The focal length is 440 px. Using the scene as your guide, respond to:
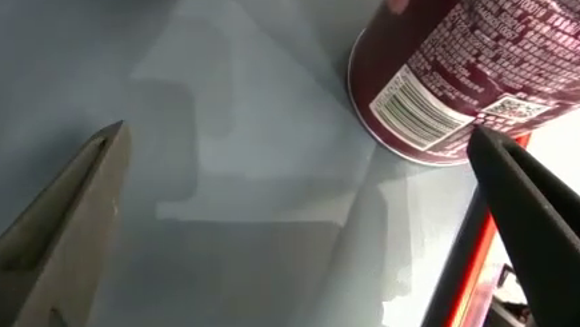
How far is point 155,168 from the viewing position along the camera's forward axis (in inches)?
5.75

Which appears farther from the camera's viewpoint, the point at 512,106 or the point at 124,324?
the point at 124,324

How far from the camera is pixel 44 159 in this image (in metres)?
0.14

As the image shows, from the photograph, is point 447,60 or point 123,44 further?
point 123,44

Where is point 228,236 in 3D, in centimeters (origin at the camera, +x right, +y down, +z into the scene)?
(-2.0, 2.4, 14.3)

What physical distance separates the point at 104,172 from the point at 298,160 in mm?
68

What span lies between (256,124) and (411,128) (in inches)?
2.06

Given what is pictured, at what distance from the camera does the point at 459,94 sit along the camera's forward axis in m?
0.11

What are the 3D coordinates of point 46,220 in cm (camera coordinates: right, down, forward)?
(-5.0, 1.2, 8.6)

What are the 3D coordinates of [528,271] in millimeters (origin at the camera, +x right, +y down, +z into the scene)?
(53, 24, 100)

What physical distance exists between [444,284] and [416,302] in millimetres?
12

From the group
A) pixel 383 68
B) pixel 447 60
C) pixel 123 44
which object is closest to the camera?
pixel 447 60

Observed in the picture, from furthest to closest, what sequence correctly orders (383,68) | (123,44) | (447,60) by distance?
(123,44), (383,68), (447,60)

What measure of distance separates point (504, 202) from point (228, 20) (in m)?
0.11

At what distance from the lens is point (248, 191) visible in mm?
148

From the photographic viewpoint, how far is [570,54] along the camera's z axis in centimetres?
8.4

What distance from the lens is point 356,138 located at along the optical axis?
0.16 meters

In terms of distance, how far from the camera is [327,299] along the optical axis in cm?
14.1

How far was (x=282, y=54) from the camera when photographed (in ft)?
0.53

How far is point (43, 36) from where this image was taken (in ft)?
0.50

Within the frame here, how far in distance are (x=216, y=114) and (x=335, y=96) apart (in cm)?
4.3

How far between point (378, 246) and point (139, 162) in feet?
0.28

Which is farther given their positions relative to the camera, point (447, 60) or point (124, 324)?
point (124, 324)
